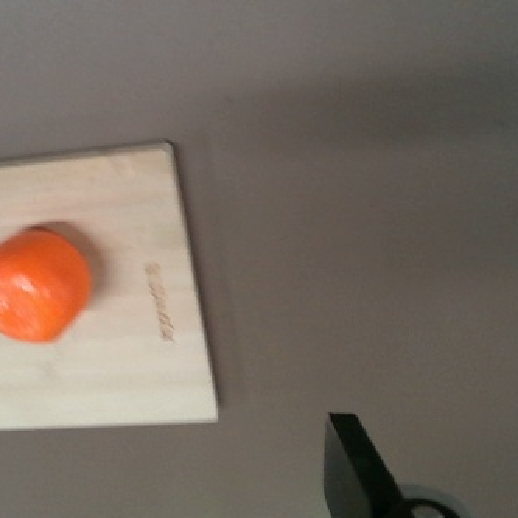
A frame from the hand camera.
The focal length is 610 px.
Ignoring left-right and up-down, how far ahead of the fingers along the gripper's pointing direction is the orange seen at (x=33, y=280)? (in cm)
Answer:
20.9
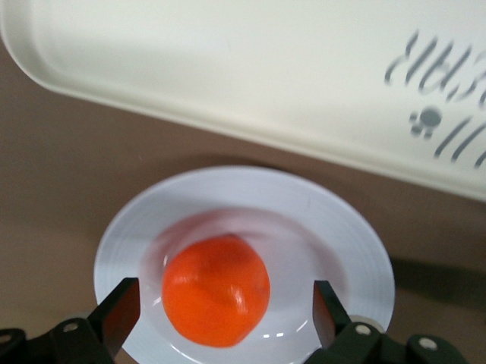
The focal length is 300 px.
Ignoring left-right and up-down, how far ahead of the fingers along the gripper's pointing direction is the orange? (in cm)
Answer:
3.5
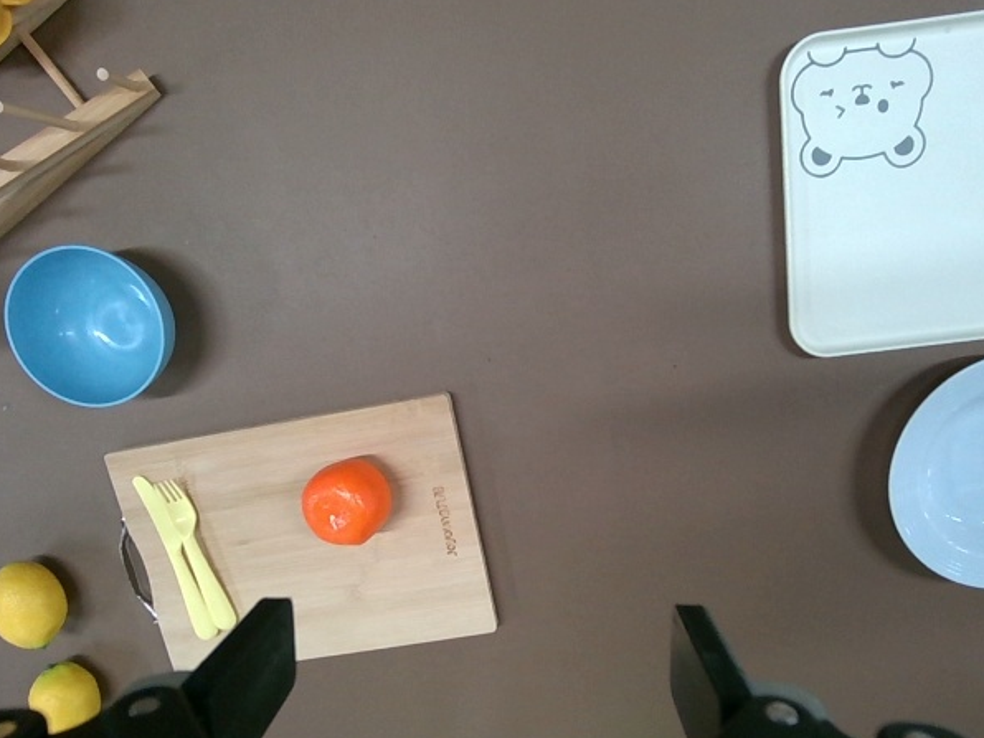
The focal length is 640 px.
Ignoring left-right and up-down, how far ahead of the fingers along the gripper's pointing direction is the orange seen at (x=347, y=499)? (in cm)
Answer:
36.4
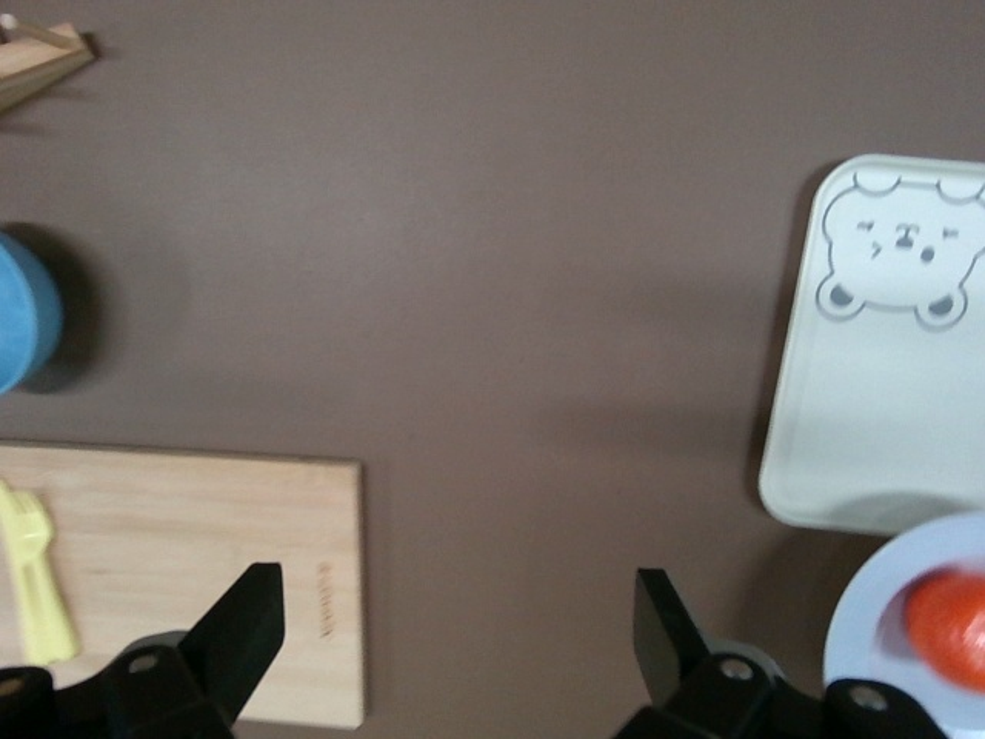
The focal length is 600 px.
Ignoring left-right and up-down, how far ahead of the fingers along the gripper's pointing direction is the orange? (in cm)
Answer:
25.9
